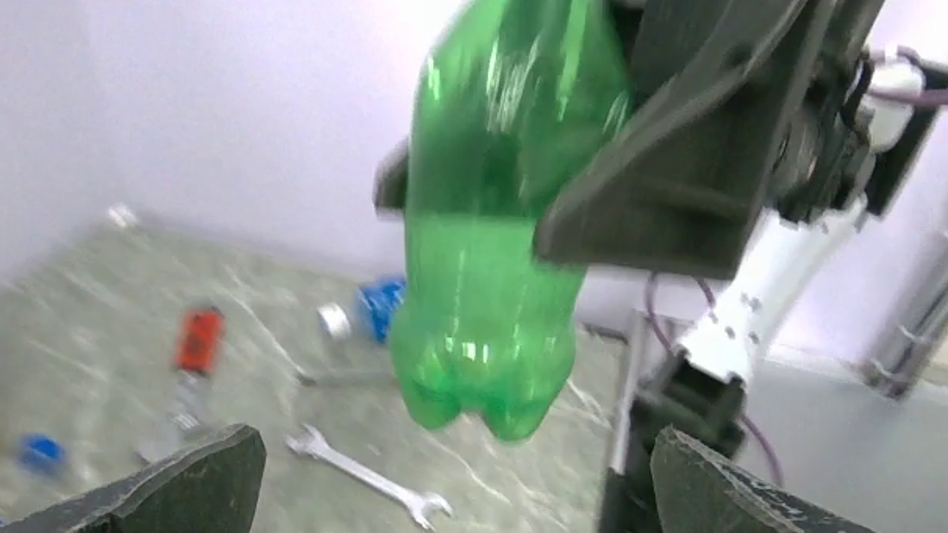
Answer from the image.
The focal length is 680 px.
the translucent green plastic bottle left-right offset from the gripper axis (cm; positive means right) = 1.6
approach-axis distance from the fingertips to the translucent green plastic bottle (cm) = 8.2
